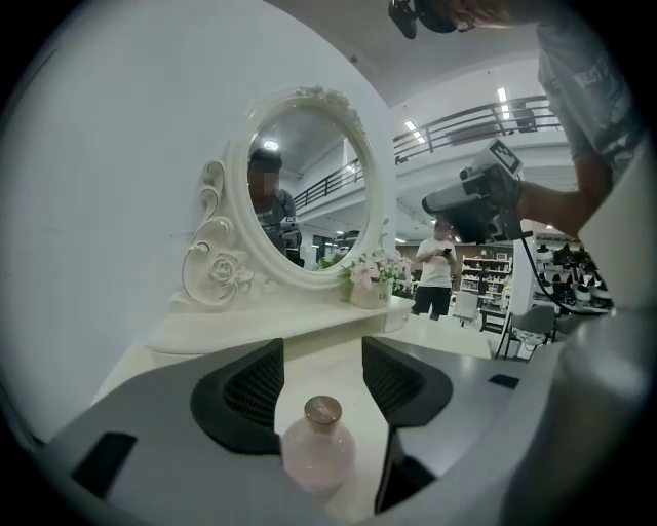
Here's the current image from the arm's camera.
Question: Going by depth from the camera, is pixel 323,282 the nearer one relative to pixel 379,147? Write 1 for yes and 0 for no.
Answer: 1

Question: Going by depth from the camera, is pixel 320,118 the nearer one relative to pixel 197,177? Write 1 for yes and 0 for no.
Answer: 0

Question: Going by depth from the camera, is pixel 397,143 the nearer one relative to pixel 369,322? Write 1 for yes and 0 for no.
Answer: 0

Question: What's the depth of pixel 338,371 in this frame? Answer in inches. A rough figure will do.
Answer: 11 inches

